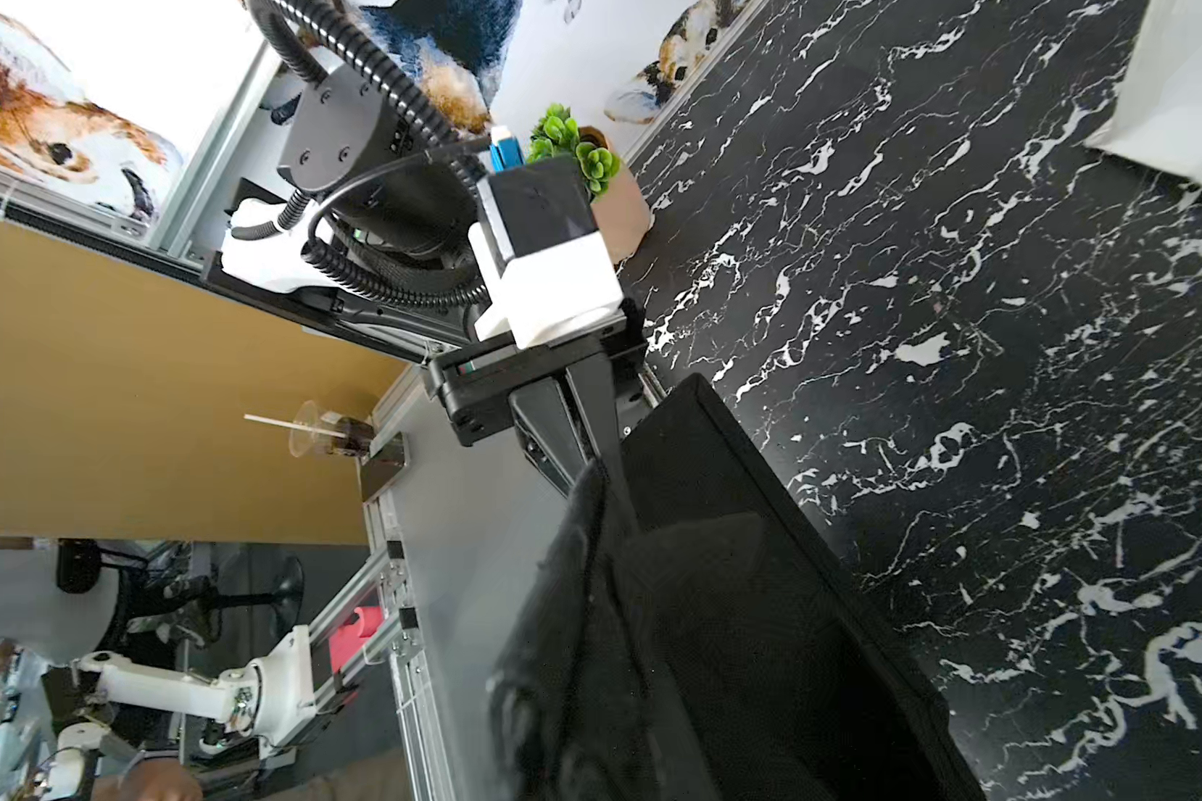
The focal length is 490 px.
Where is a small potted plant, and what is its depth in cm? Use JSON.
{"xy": [623, 217], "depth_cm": 61.8}
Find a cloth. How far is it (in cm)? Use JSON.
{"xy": [362, 779], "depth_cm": 80.1}
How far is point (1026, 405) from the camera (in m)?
0.388
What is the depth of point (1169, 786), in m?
0.303
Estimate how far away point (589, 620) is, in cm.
7.3
